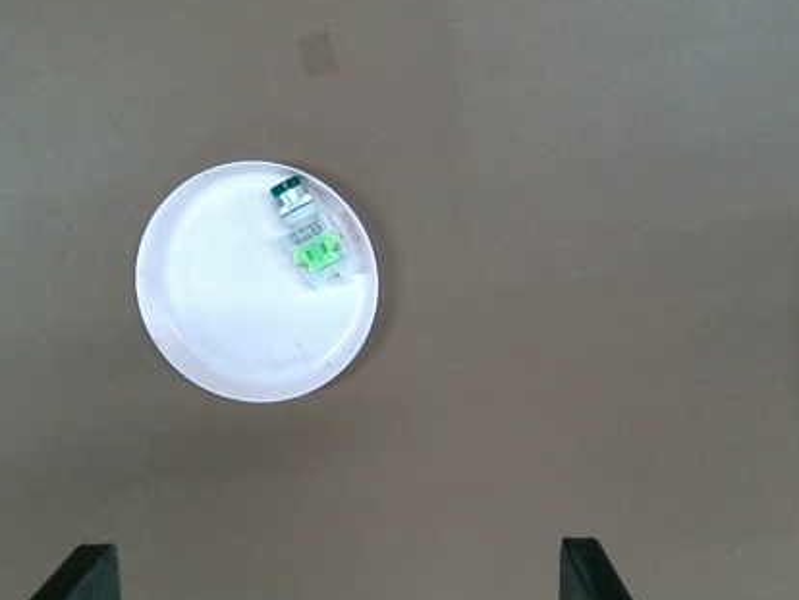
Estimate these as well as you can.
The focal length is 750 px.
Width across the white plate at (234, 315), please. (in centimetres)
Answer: about 18.3 cm
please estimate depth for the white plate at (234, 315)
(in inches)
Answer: about 23.0 in
